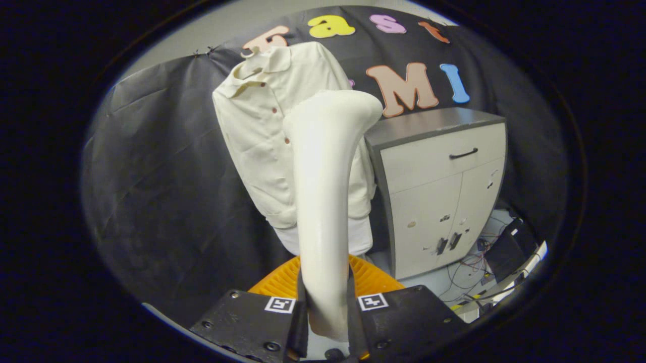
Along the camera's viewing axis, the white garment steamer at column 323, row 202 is 9.2 centimeters out.
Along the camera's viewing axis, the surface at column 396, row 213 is 45.9 centimeters out.
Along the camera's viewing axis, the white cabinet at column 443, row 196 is 41.4 centimeters out.
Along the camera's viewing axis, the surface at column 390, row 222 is 48.4 centimeters out.
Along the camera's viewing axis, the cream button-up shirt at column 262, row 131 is 40.1 centimeters out.
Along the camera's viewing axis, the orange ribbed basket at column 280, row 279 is 9.3 centimeters out.
